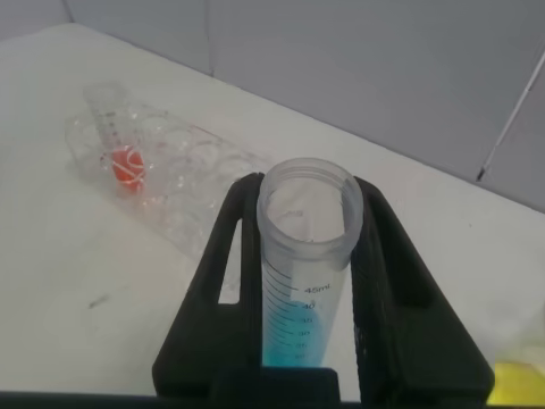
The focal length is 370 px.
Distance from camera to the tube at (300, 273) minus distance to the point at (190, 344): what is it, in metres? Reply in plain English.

Roughly 0.032 metres farther from the camera.

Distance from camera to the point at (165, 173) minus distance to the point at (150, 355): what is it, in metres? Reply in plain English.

Roughly 0.093 metres farther from the camera.

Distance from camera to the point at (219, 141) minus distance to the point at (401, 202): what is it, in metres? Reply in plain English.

Roughly 0.076 metres farther from the camera.

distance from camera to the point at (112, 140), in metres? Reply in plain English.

The camera is 0.327 metres from the point at (112, 140).

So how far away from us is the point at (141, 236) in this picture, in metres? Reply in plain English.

Roughly 0.351 metres.

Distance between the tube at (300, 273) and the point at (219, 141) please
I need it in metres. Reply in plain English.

My estimate is 0.378 metres.

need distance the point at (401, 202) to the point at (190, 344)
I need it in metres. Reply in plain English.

About 0.349 metres, straight-line.

